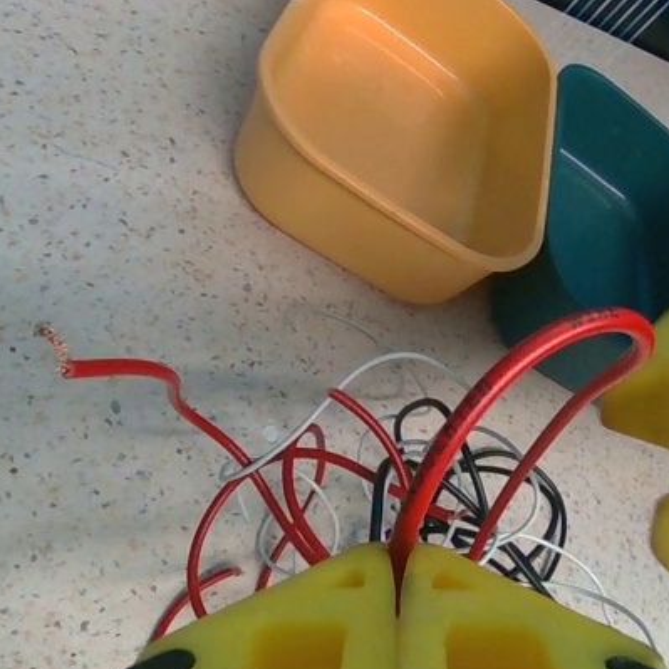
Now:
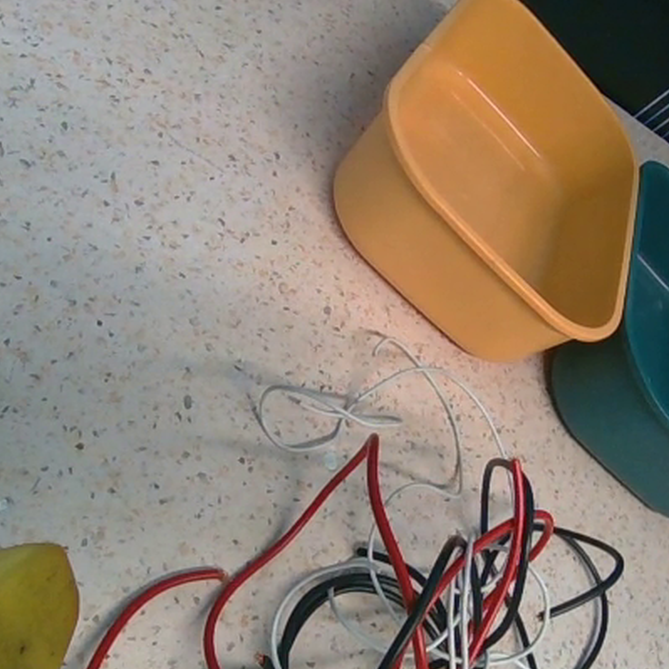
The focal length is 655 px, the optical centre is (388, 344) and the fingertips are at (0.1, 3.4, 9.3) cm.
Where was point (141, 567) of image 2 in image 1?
[94, 569]
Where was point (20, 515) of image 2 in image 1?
out of view
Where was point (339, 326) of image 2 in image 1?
[262, 300]
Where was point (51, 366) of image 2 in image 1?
out of view
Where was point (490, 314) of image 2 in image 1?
[409, 262]
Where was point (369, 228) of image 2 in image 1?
[275, 199]
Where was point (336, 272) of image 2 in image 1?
[251, 247]
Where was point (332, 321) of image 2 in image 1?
[254, 297]
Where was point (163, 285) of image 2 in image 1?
[72, 299]
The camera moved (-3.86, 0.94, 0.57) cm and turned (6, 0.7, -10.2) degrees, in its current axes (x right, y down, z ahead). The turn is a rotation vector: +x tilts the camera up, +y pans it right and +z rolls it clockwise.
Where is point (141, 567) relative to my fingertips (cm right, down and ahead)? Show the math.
Same point in image 1: (94, 569)
Lens distortion: small
Corrected for the turn = (94, 569) rotated by (-6, -0.7, 10.2) degrees = (30, 590)
Disparity in x = 30 - 141 = -111 px
Pixels from centre = 30 - 388 = -358 px
Depth = (focal length * move right - pixels from centre * move ahead) / disparity = (655 * (-3.86) - (-358) * 0.57) / (-111) = (-2528.3 - (-204.06)) / (-111) = -2324.24 / (-111) = 20.9 cm
Right of the camera = (x - centre x) * depth / focal length = (141 - 388) * 20.9 / 655 = -7.9 cm
Down from the camera = (y - centre y) * depth / focal length = (567 - 344) * 20.9 / 655 = 7.1 cm
Offset = (right, down, depth) - fingertips = (-7.9, 7.1, 20.9) - (0.1, 3.4, 9.3) = (-8.0, 3.7, 11.6) cm
Between the fingers? no
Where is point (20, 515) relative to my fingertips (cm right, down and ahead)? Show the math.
Same point in image 1: out of view, so can't triangulate
Depth by eye: about 19.1 cm
Right of the camera: about -10.9 cm
Down from the camera: about 5.0 cm
Offset = (right, down, depth) - fingertips = (-10.9, 5.0, 19.1) - (0.1, 3.4, 9.3) = (-11.0, 1.6, 9.8) cm
Between the fingers? no
